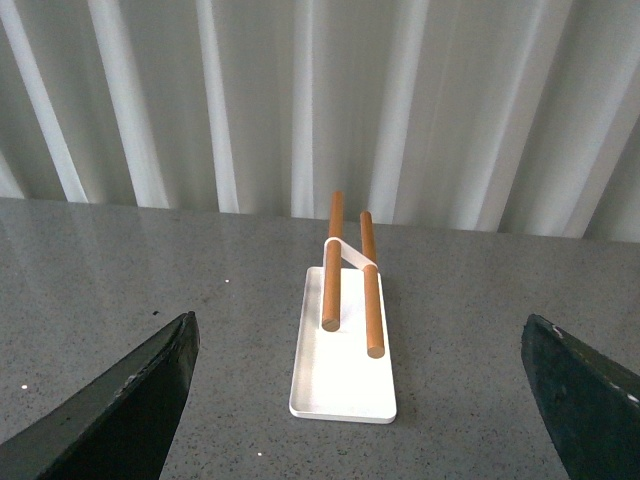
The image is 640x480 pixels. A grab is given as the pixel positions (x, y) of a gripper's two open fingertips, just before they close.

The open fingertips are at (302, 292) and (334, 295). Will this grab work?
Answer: No

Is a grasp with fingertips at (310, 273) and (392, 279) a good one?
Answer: Yes

